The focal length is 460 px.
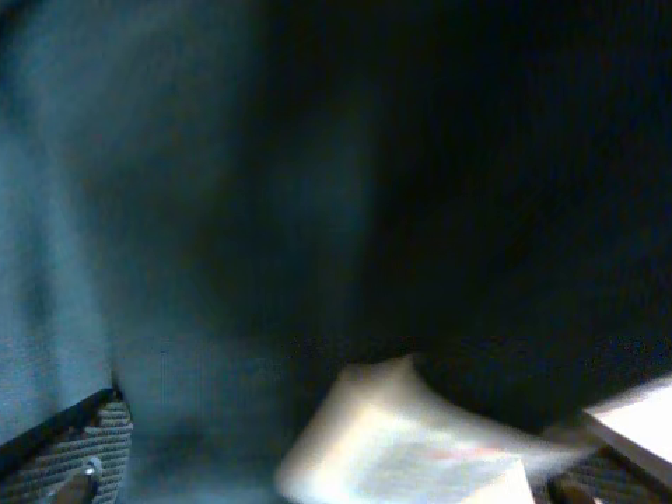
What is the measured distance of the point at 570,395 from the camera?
8.9cm

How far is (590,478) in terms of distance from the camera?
7.2 cm

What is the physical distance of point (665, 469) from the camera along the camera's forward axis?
2.47 inches

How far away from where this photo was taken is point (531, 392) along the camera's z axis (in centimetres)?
9.3

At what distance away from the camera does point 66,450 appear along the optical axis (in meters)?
0.072

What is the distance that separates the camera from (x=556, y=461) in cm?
8.2
